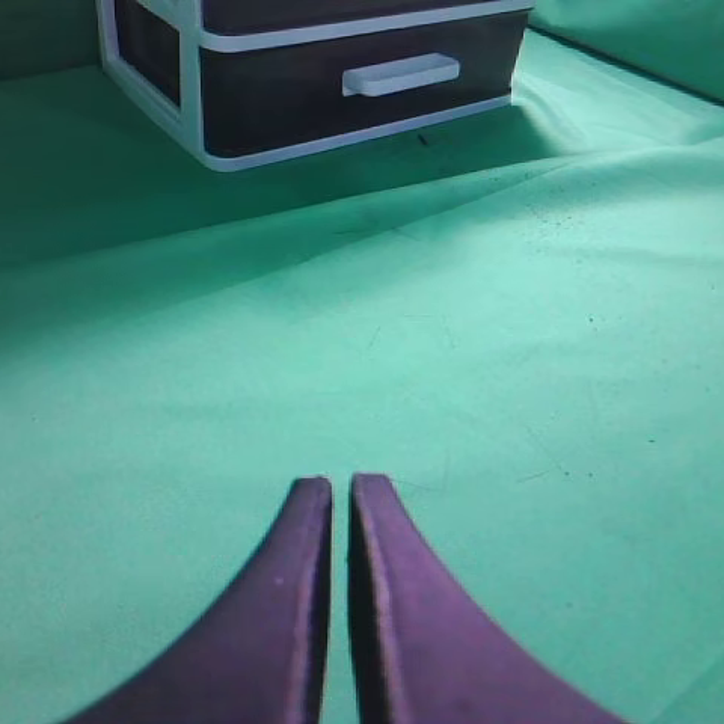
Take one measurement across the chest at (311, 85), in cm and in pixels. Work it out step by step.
Physical span ≈ 36.9 cm
Opposite edges: (118, 85), (510, 85)
Span in the image = 510 − 118 = 392 px
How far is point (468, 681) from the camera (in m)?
0.07
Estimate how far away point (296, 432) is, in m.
0.39
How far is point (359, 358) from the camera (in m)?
0.43
